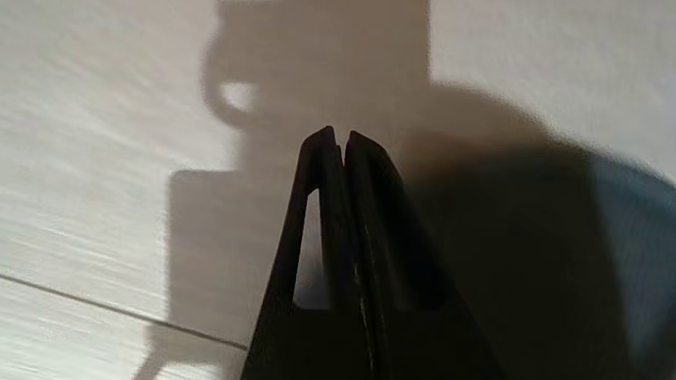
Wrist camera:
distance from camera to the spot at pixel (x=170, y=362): 0.158 metres
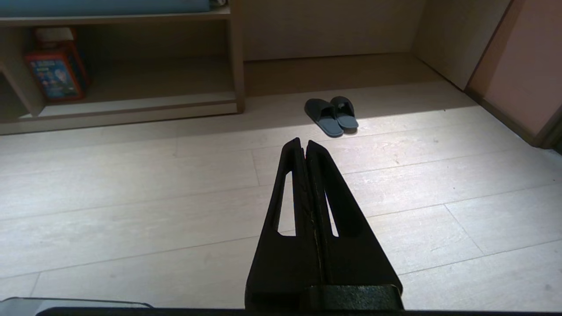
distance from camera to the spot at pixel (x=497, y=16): 1.255 metres
